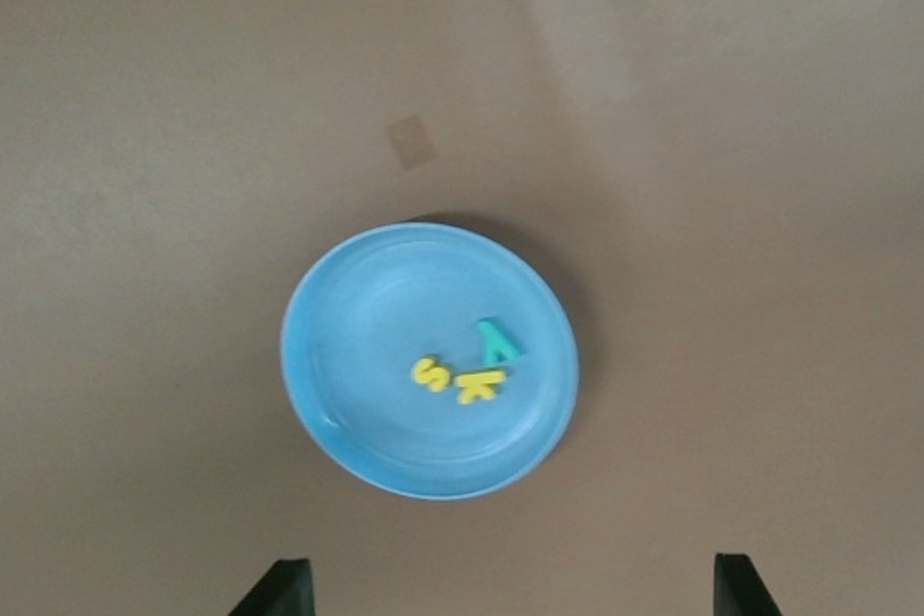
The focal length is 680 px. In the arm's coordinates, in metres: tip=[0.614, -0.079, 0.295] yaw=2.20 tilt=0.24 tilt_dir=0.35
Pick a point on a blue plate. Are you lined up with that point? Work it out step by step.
Blue plate: pixel (405, 294)
Where the gripper would land: (574, 265)
Error right in the image ≈ -0.114 m
Error up in the image ≈ -0.019 m
Image right, in the arm's axes = (cos(yaw), sin(yaw)) = (cos(2.20), sin(2.20)) = (-0.589, 0.808)
Image up, in the arm's axes = (-sin(yaw), cos(yaw)) = (-0.808, -0.589)
Move = error right × image right + error up × image up = -0.114 × (-0.589, 0.808) + (-0.019) × (-0.808, -0.589) = (0.082, -0.081) m
Target = tip + move = (0.614, -0.079) + (0.082, -0.081) = (0.696, -0.160) m
Length of the move = √(0.082² + (-0.081)²) = 0.115 m
Lined up (within 0.02 m)? 0.115 ≥ 0.02, so no
